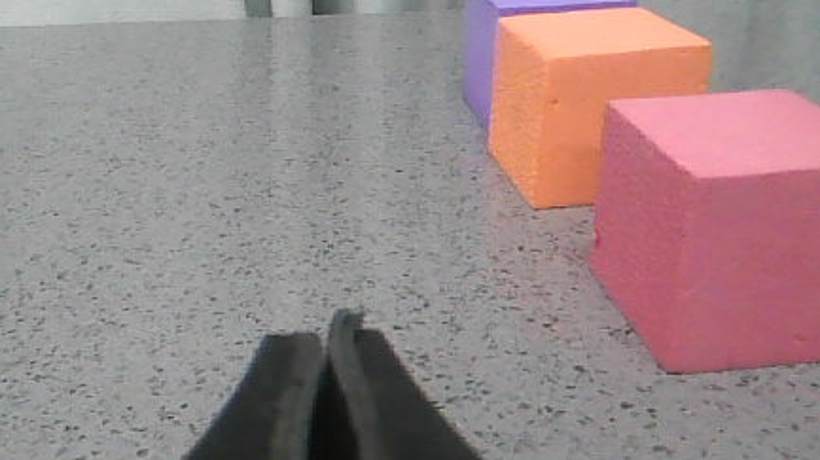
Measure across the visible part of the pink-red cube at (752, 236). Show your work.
Physical size ≈ 8.3 cm
Endpoints: (752, 91), (752, 366)
Apparent size = 366 - 91 = 275 px
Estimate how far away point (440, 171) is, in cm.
38.6
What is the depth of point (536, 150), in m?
0.343
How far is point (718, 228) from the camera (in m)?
0.235
